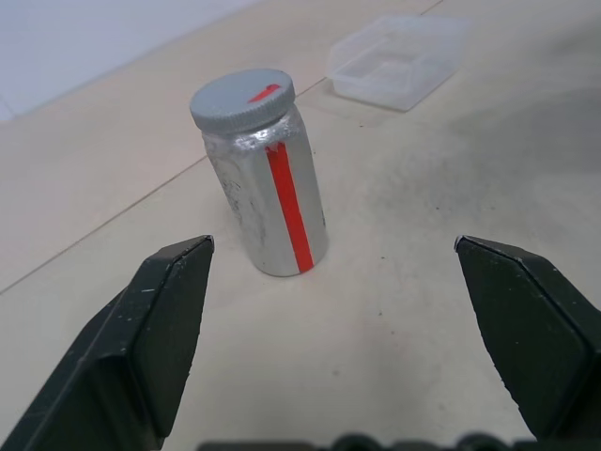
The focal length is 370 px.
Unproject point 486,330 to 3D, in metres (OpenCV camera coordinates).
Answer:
(0.045, 0.025, 0.090)

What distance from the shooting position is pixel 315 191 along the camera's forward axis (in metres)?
0.200

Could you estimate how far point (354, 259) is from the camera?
0.229 m

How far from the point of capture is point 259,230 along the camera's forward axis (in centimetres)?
19.9

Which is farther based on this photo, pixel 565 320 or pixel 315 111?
pixel 315 111

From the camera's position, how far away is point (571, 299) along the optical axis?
0.220 ft

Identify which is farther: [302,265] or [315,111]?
[315,111]

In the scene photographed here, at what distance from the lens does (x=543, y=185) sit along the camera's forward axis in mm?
243

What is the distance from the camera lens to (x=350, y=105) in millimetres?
362

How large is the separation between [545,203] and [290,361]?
18.6cm

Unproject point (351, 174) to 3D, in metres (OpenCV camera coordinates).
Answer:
(0.039, -0.040, 0.287)

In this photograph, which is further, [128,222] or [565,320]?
[128,222]

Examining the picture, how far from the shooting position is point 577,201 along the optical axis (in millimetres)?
228

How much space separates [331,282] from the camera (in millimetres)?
220

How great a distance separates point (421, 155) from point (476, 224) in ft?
0.265

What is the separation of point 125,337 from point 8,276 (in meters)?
0.290

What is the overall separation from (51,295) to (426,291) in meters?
0.248

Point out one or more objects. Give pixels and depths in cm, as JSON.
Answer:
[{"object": "jar", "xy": [269, 197], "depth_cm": 18.3}]
